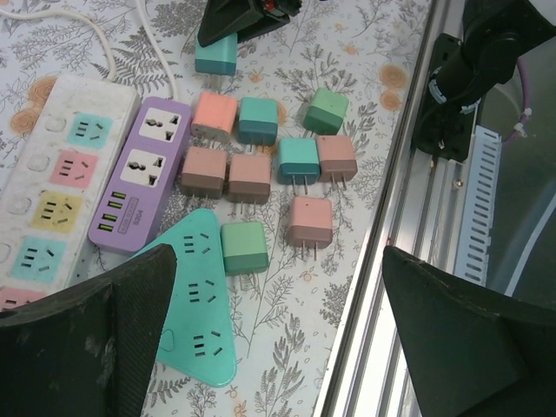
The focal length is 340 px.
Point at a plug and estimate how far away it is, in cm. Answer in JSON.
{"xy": [217, 109], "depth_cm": 35.6}
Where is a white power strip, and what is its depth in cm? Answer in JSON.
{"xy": [58, 180], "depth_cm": 30.1}
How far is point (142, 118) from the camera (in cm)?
33.5
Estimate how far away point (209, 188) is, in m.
0.328
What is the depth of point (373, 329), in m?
0.332
